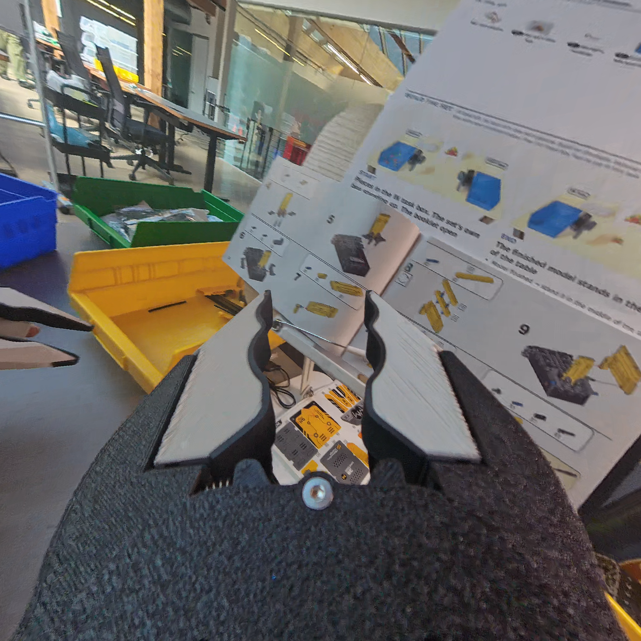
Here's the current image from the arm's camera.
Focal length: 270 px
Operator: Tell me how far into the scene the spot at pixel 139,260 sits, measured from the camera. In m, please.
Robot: 0.397 metres
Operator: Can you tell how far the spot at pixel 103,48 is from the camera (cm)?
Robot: 235.1 centimetres
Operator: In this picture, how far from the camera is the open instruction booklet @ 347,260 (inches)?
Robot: 8.9 inches
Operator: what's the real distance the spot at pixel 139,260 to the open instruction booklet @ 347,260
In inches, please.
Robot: 13.4 inches
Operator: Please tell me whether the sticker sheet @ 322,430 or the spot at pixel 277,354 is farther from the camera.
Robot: the spot at pixel 277,354
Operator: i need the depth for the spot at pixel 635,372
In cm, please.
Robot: 17.5 centimetres
